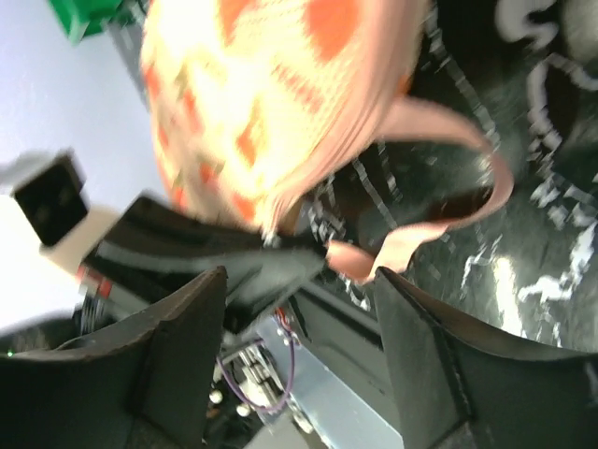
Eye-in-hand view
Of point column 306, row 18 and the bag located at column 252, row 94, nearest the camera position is point column 306, row 18.
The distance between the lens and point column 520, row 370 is 0.050 m.
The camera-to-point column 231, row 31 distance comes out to 0.127 m.
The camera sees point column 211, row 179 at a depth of 0.215 m.
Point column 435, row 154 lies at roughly 0.155 m from the camera.
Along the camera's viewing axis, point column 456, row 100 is 0.134 m out.
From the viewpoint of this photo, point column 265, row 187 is 0.166 m away.
